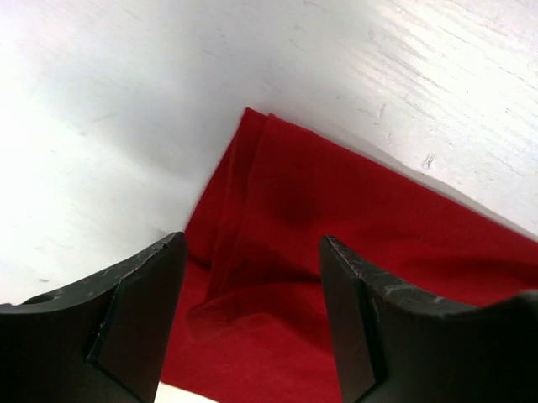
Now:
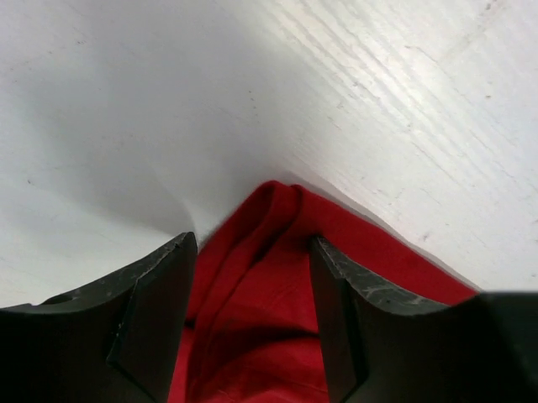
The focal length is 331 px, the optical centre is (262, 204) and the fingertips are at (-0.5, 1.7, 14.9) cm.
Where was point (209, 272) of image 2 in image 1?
[215, 209]
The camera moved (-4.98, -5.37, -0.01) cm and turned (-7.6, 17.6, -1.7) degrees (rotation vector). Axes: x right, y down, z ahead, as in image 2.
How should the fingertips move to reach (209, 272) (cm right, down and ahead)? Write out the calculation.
In image 1: (215, 209)
Lens distortion: small
With the camera's turn undone = (215, 209) rotated by (7.6, -17.6, 1.7) degrees = (102, 160)
Disparity in y = 160 − 272 = -112 px
Pixels from centre = 160 − 204 = -44 px
Depth = (focal length × move down − pixels from centre × move ahead) / disparity = (331 × (-5.37) − (-44) × (-0.01)) / (-112) = (-1777.47 − 0.44) / (-112) = -1777.91 / (-112) = 15.9 cm
Right of the camera = (x − centre x) × depth / focal length = (209 − 262) × 15.9 / 331 = -2.5 cm
Down from the camera = (y − centre y) × depth / focal length = (272 − 204) × 15.9 / 331 = 3.3 cm
From the fingertips = (right, down, depth) − fingertips = (-2.5, 3.3, 15.9) − (-0.5, 1.7, 14.9) = (-2.0, 1.6, 1.0) cm
If I closed now, would that point be between the fingertips? maybe
